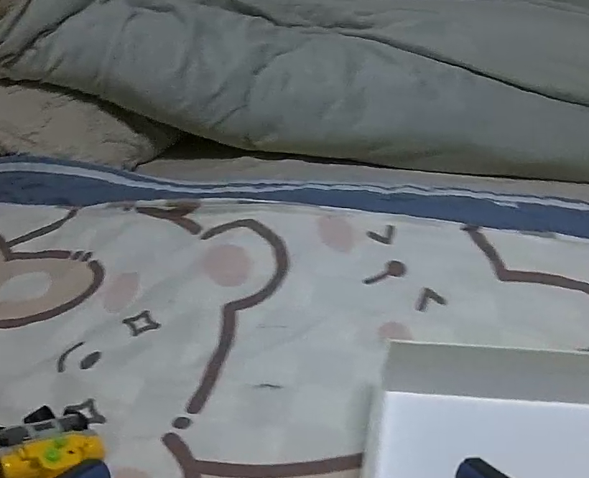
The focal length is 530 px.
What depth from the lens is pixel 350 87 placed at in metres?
0.66

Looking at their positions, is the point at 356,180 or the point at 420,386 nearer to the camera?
the point at 420,386

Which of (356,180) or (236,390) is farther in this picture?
(356,180)

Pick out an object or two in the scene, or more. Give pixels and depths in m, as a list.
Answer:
- yellow toy (54, 457): 0.275 m
- white tray (563, 372): 0.328 m

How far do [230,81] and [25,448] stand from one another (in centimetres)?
51.2

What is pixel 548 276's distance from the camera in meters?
0.44

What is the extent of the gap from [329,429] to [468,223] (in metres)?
0.26

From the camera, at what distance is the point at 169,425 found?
13.89 inches

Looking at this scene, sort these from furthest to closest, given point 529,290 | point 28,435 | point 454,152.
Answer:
point 454,152 > point 529,290 > point 28,435

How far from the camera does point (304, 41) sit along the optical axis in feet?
2.31

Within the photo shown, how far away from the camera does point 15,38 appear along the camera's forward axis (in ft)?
1.94

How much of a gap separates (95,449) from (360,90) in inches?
20.39

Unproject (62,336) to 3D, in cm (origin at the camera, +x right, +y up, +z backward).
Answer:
(-20.4, -8.0, -43.3)

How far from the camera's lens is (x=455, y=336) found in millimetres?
405

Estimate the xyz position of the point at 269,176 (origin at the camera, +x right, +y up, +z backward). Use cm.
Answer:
(-3.0, 7.8, -66.2)

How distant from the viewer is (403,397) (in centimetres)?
35.8

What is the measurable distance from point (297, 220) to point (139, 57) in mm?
333

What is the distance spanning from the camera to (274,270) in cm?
46.5
